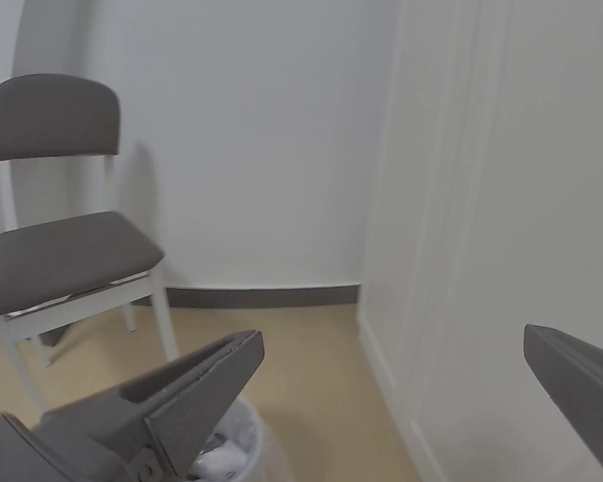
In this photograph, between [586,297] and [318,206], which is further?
[318,206]

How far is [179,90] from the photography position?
32.83 inches

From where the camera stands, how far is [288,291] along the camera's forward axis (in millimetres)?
1147

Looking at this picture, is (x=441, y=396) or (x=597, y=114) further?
(x=441, y=396)

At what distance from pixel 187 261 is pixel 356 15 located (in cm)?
104.5

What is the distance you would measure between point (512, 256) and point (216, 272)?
3.280ft

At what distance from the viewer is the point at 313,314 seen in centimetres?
114.4

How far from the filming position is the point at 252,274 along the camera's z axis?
1.107 metres

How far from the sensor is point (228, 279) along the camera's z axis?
1109mm

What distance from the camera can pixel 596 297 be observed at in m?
0.160

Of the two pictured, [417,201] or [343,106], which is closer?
[417,201]

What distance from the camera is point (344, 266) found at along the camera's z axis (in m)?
1.123

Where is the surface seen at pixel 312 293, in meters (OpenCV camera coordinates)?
(0.041, 0.210, 1.158)

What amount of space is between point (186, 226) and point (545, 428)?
1068mm

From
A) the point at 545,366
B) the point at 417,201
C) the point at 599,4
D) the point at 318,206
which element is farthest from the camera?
the point at 318,206

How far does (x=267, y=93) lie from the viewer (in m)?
0.850

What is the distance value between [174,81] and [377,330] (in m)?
0.969

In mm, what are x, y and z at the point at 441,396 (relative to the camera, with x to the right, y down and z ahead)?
(223, 282, 430)

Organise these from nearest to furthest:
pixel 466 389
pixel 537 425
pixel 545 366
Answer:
pixel 545 366 → pixel 537 425 → pixel 466 389

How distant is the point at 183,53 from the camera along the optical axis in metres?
0.785

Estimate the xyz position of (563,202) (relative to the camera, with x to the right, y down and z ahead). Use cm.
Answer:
(24.5, -2.8, 19.1)

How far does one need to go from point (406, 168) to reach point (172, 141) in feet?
2.482

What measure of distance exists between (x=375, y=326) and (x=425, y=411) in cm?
30.9
